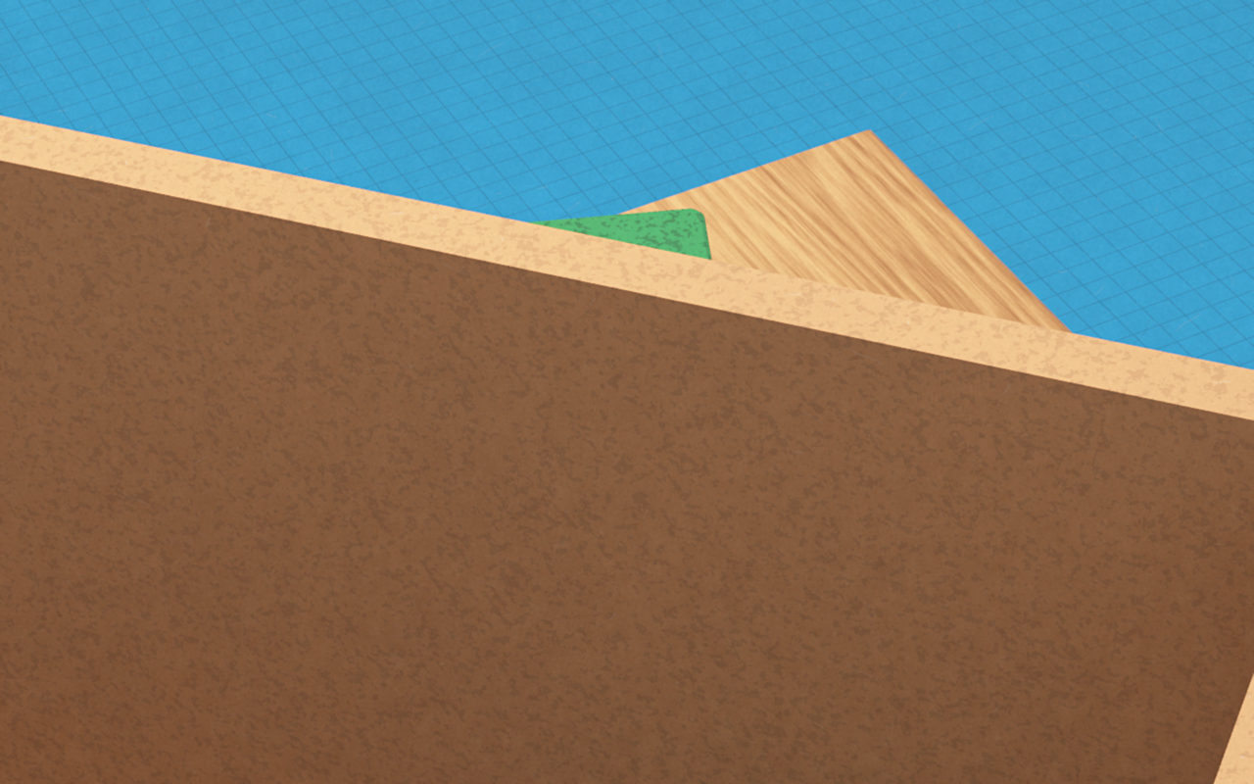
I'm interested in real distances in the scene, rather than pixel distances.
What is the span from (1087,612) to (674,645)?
2.63 inches

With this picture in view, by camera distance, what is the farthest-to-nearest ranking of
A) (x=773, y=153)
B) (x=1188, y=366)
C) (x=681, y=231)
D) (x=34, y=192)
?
1. (x=773, y=153)
2. (x=681, y=231)
3. (x=34, y=192)
4. (x=1188, y=366)

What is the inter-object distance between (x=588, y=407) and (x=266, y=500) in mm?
63

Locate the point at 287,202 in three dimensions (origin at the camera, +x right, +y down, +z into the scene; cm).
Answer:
(-4.8, -2.7, 49.5)

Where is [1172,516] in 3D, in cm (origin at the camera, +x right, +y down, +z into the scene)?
(7.2, 1.7, 46.5)

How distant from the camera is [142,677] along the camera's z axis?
568mm

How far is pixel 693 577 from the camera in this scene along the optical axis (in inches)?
19.92

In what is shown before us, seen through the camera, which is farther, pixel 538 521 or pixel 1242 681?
pixel 538 521

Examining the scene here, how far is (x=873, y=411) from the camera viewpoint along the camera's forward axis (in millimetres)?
473

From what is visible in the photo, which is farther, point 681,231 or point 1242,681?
point 681,231

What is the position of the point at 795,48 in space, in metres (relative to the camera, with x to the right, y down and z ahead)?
(0.105, -0.213, 2.172)

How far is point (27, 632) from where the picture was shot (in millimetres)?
572

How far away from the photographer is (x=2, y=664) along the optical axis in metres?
0.580

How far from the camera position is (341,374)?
1.664 ft

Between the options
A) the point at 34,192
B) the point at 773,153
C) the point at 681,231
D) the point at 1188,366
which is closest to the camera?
the point at 1188,366

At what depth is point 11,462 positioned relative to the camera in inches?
21.54

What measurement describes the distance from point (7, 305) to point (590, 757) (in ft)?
0.368

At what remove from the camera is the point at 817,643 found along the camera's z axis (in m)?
0.505

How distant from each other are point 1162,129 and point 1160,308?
0.172 metres

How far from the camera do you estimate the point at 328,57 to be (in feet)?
7.179

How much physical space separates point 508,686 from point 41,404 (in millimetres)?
83

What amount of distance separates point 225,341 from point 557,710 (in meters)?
0.077
